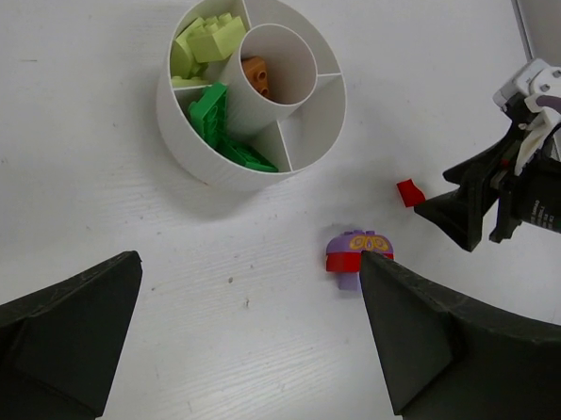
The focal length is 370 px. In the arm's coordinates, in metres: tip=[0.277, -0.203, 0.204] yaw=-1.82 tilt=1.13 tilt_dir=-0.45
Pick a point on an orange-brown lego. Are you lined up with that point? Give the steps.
Orange-brown lego: at (254, 67)
Spot straight below the gripper: (169, 277)
Error right in the image ~ 0.040 m
Error up in the image ~ 0.155 m
Image right, in the arm's axes = (cos(yaw), sin(yaw)) = (cos(-1.82), sin(-1.82)) = (-0.247, -0.969)
Image up, in the arm's axes = (-sin(yaw), cos(yaw)) = (0.969, -0.247)
Move = error right * image right + error up * image up = 0.040 * (-0.247, -0.969) + 0.155 * (0.969, -0.247) = (0.140, -0.077) m
Target = tip + move = (0.277, -0.203) + (0.140, -0.077) = (0.417, -0.280) m
Length of the move = sqrt(0.140**2 + (-0.077)**2) = 0.160 m
Lined up (within 0.02 m)? 0.160 >= 0.02, so no
